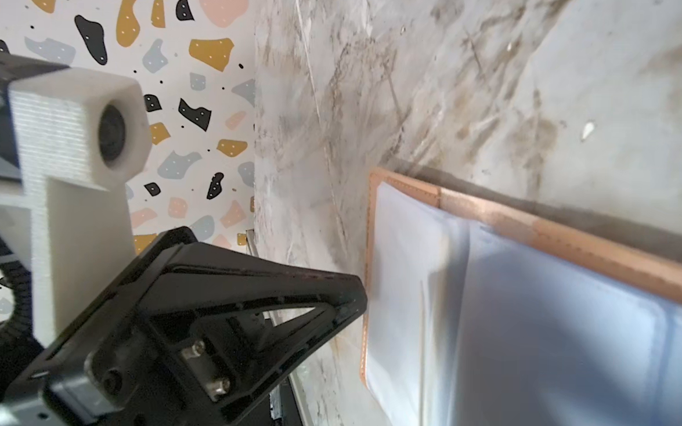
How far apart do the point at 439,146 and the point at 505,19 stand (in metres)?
0.045

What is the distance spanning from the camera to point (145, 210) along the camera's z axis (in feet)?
2.113

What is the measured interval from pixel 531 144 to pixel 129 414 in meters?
0.154

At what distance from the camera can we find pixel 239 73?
608mm

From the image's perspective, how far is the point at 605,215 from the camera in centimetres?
7.7

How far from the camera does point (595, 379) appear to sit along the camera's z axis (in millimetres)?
71

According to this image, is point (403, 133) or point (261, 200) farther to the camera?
point (261, 200)

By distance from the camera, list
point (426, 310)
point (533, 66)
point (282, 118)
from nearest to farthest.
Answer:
point (533, 66) → point (426, 310) → point (282, 118)

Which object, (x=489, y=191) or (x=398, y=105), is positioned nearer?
(x=489, y=191)

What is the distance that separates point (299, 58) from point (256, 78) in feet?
0.686

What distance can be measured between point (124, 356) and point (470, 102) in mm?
137

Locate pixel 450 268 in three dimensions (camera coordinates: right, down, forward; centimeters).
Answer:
(3.6, 1.7, 12.1)

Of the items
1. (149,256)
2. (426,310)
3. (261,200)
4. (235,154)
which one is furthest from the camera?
(235,154)

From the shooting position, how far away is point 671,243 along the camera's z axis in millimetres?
64

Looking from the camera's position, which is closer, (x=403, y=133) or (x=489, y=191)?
(x=489, y=191)

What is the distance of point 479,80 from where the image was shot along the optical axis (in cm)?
11.8

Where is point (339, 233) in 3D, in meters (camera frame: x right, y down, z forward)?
(0.001, 0.012, 0.248)

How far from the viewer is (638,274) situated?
0.219ft

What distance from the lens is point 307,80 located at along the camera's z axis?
308 millimetres

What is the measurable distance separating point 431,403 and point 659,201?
0.309 ft

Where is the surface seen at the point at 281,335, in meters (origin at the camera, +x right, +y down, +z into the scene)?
(-0.025, 0.051, 0.180)

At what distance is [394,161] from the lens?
0.572ft

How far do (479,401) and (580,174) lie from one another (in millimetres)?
66
